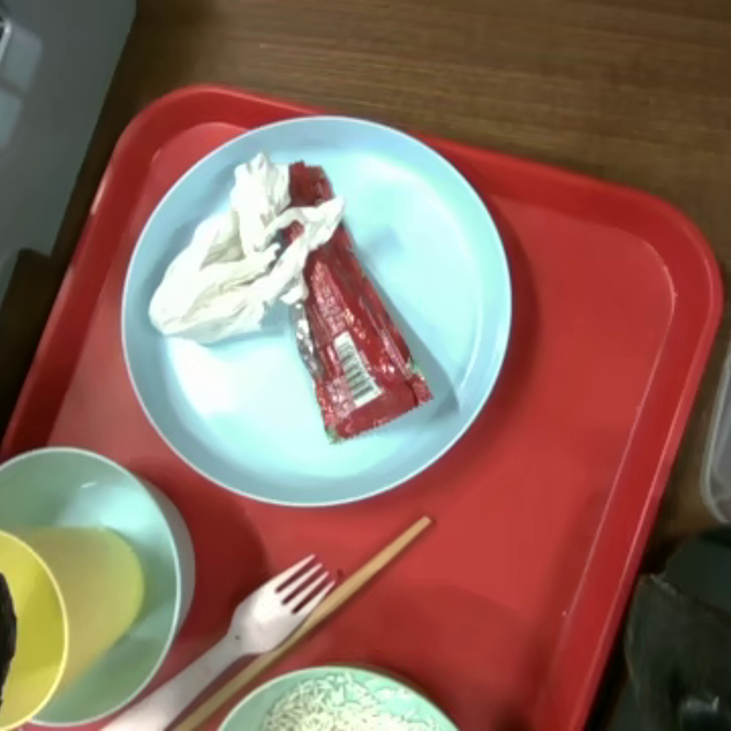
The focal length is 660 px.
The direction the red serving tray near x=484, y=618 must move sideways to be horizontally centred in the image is left.
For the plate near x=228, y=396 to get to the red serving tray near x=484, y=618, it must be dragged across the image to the right.
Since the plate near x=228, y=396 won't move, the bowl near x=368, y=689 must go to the left in the image to meet it.
